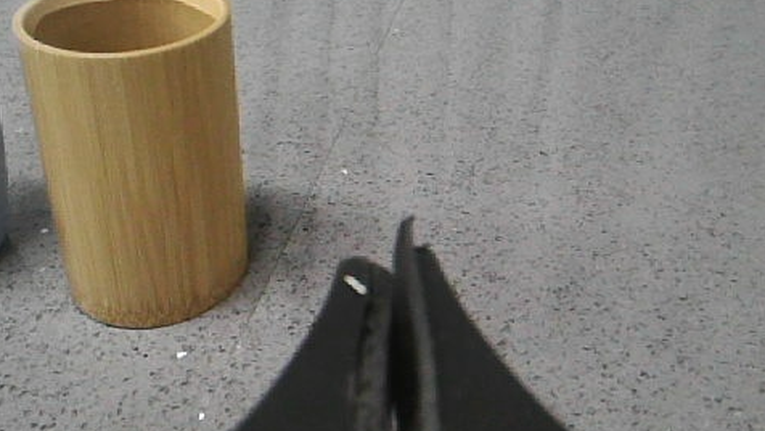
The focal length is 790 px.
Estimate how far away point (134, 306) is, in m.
0.333
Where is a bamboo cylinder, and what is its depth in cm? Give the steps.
Pixel: (134, 254)
Edge pixels: (45, 170), (238, 128)
Apparent span = √((238 - 45)² + (170 - 128)²) = 198 px
Physical span ≈ 7.6 cm
Distance = focal length · physical span / apparent span = 790 · 7.6 / 198 = 30.3 cm
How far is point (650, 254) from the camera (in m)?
0.386
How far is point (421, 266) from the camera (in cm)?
10.8
